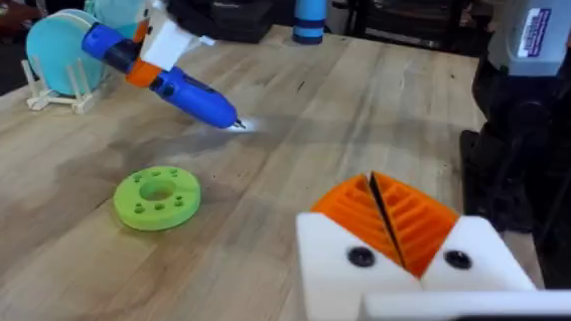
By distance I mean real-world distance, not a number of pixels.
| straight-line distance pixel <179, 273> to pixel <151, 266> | 0.03 m |
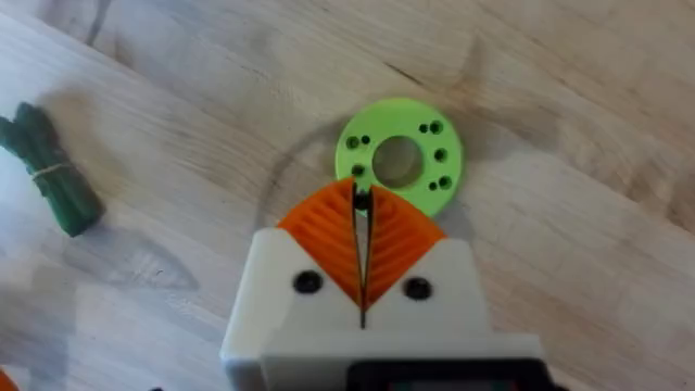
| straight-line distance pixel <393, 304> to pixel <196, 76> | 0.23 m |
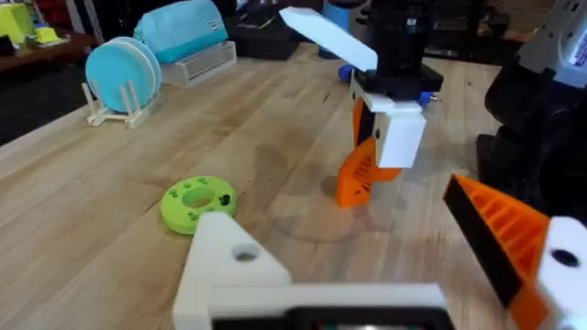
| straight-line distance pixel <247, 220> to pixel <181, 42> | 0.47 m |
